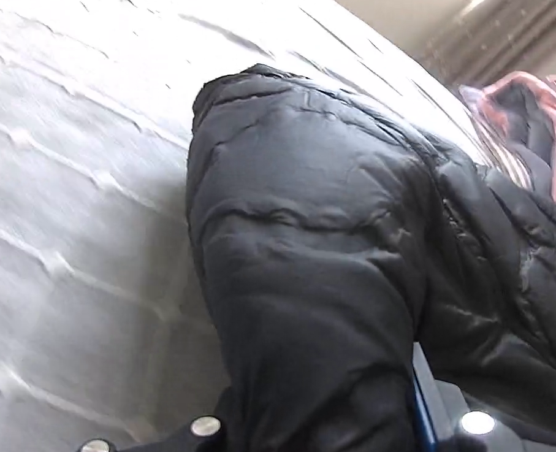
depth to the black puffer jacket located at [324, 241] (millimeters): 112
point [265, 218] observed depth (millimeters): 116
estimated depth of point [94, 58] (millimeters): 292
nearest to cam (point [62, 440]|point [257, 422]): point [257, 422]
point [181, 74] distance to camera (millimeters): 350
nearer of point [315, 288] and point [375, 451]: point [375, 451]
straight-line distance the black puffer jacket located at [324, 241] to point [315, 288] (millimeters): 18
